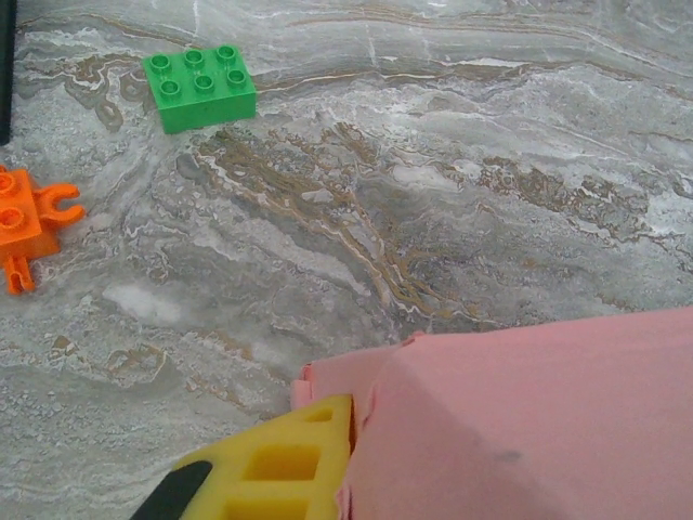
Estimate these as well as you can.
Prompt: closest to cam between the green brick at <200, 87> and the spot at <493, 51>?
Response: Pretty sure it's the green brick at <200, 87>.

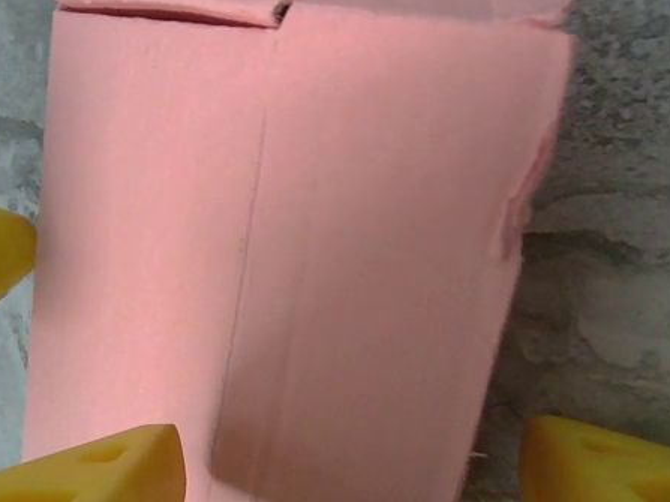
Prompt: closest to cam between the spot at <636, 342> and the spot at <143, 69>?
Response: Pretty sure it's the spot at <636, 342>.

